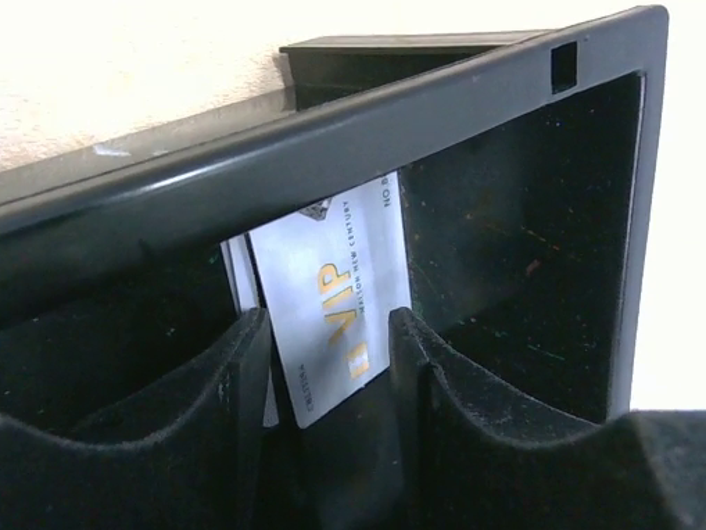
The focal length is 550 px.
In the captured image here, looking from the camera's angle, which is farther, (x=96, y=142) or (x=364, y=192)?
(x=364, y=192)

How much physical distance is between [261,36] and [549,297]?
0.097 m

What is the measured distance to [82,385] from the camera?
0.128 meters

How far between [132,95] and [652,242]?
0.291 metres

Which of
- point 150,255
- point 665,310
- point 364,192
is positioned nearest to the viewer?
point 150,255

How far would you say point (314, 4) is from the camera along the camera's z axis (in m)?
0.140

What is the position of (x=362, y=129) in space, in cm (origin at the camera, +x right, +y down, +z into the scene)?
(0.1, -1.8, 7.1)

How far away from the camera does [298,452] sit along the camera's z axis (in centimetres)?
17.5

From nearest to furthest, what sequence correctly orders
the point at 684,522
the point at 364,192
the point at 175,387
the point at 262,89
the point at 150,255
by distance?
1. the point at 684,522
2. the point at 150,255
3. the point at 175,387
4. the point at 262,89
5. the point at 364,192

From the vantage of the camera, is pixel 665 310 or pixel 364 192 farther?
pixel 665 310

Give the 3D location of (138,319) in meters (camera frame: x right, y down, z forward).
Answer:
(-0.053, 0.013, 0.132)

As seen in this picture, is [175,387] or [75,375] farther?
[75,375]

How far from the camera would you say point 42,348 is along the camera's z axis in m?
0.119

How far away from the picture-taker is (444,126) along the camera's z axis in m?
0.078

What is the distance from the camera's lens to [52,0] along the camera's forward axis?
0.342 feet

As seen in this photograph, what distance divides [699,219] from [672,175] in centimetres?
6.3

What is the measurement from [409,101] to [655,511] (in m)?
0.055

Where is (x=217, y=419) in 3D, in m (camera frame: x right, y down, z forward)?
(-0.021, 0.024, 0.083)

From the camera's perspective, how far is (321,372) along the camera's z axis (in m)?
0.173

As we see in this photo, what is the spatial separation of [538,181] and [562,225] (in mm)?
12

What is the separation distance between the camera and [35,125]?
10.9 centimetres

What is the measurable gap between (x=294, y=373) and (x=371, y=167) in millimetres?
105

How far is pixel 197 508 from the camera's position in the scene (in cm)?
7.2
